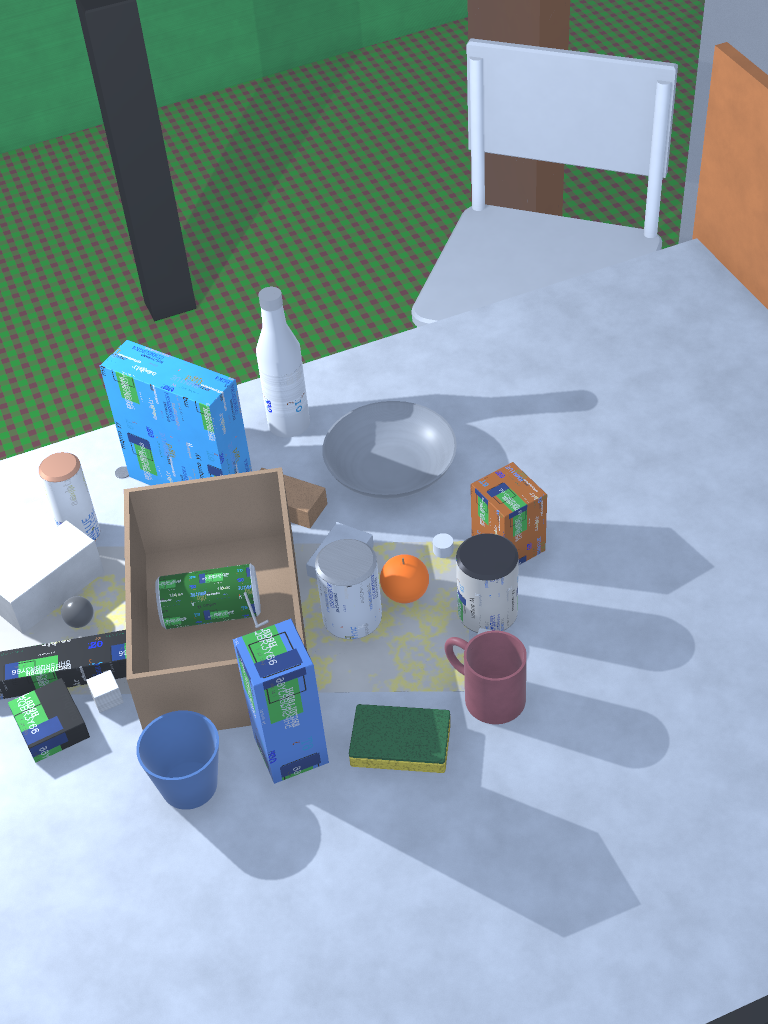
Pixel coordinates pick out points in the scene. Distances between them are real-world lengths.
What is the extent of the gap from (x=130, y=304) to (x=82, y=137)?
2.783 ft

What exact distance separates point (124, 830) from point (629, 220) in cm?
269.0

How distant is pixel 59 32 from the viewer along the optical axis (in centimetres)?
409.6

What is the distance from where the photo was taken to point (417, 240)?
384.4 cm

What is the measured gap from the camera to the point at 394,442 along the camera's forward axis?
1.996 m

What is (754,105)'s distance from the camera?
200.8 centimetres

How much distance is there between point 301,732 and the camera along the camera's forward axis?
158.5 centimetres

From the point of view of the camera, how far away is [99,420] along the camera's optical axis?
3429mm

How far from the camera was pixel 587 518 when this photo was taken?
6.178ft

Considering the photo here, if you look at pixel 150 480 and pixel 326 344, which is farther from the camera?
pixel 326 344

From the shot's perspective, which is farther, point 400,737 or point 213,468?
point 213,468

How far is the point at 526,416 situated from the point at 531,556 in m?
0.267

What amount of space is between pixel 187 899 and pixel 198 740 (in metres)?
0.180

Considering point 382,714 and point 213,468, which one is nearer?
point 382,714

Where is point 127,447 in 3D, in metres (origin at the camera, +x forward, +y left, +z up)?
(1.937, 0.346, 0.087)

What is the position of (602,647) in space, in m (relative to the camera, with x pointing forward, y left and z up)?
(1.737, -0.264, -0.164)

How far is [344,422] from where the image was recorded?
1984mm

